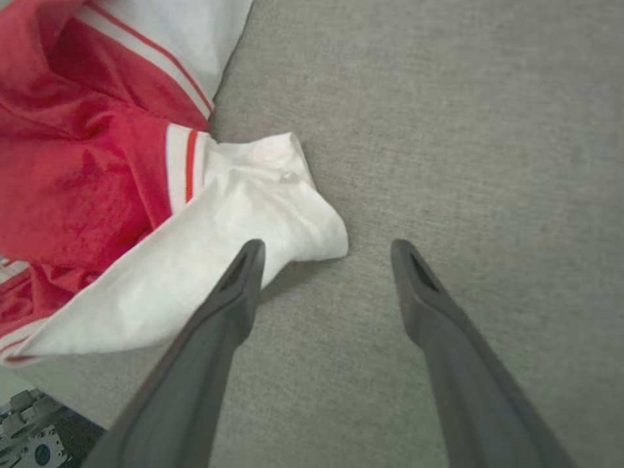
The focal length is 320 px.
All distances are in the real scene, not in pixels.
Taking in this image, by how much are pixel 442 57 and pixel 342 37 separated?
5.7 centimetres

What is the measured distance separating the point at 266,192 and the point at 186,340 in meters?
0.08

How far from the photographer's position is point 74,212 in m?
0.14

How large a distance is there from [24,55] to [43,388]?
0.18 meters

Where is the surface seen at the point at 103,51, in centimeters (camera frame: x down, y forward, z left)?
(-8.4, 14.2, 9.5)

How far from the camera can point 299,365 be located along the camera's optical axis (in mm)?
150

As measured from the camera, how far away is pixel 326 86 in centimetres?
17.1

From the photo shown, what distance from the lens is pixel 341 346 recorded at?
0.15 meters

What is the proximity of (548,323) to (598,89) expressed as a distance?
0.379 feet

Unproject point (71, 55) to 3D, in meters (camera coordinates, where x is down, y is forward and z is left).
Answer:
(-0.079, 0.137, 0.107)

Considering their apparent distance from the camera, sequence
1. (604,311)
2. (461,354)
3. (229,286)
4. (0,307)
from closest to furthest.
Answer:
(461,354), (229,286), (604,311), (0,307)

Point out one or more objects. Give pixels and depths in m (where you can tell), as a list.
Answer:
- white sleeve (220,259)
- garment (57,176): 0.135 m

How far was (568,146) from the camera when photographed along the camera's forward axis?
138mm

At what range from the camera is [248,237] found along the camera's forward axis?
13.0 cm

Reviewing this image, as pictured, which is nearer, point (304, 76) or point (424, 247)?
point (424, 247)

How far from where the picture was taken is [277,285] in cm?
15.7

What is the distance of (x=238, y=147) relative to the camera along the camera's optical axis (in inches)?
6.14

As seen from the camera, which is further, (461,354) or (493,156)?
(493,156)
